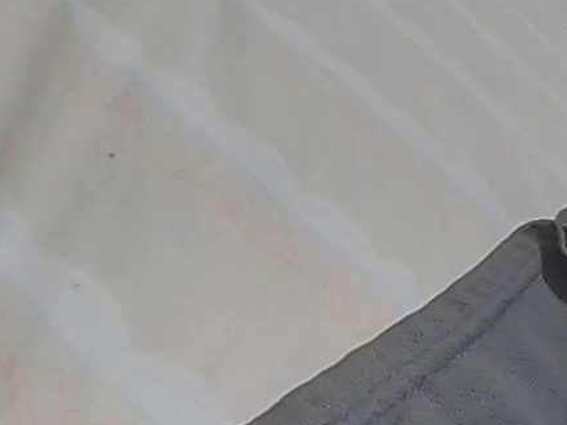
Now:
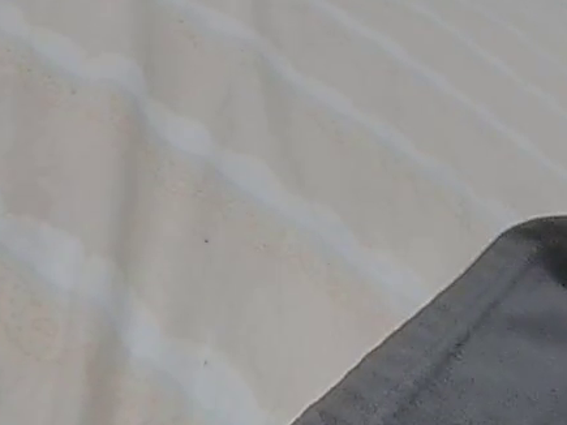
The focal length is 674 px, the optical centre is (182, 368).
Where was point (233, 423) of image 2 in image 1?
[94, 359]
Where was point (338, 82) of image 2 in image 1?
[308, 23]
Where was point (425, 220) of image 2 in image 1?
[379, 174]
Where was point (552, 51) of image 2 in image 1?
[555, 43]
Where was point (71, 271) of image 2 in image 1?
out of view
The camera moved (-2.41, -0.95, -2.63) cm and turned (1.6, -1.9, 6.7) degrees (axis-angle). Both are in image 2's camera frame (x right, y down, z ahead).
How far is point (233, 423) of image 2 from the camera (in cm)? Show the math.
Match in image 1: (94, 359)
Lens distortion: small
Corrected for the turn = (94, 359) rotated by (-1.6, 1.9, -6.7) degrees = (117, 387)
Parallax in x = 117 - 233 = -116 px
Pixels from centre = 117 - 182 = -65 px
Depth = (focal length × move right - pixels from centre × move ahead) / parallax = (674 × (-2.41) - (-65) × (-2.63)) / (-116) = (-1624.34 - 170.95) / (-116) = -1795.29 / (-116) = 15.5 cm
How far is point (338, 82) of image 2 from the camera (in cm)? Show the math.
Match in image 1: (308, 23)
Lens distortion: too large to triangulate
Estimated depth ≈ 26.0 cm
